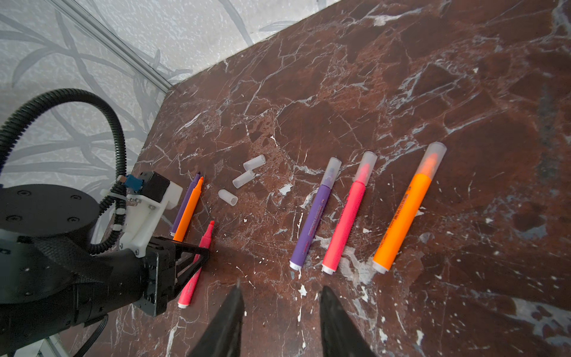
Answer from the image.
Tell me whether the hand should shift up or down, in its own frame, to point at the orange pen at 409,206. down
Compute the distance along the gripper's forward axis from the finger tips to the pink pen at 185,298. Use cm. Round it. 13
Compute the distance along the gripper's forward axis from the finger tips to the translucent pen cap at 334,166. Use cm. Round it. 17
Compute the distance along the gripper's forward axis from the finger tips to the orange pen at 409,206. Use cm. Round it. 10
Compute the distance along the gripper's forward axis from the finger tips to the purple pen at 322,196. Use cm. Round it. 15
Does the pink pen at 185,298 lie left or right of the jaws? left
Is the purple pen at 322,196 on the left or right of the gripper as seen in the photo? right
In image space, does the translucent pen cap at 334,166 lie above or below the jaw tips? above
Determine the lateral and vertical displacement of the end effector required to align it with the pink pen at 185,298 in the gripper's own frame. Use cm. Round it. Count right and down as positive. -14, 20
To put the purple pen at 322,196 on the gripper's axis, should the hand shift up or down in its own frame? down
